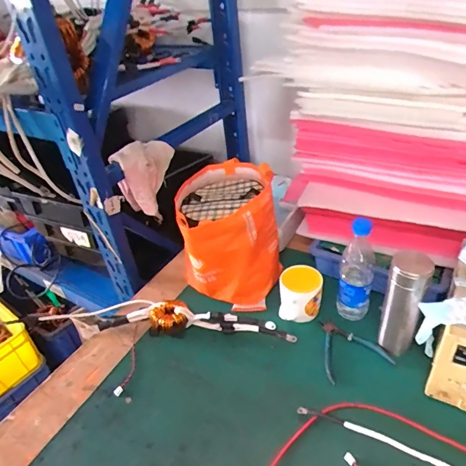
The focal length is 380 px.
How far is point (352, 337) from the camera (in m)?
0.724
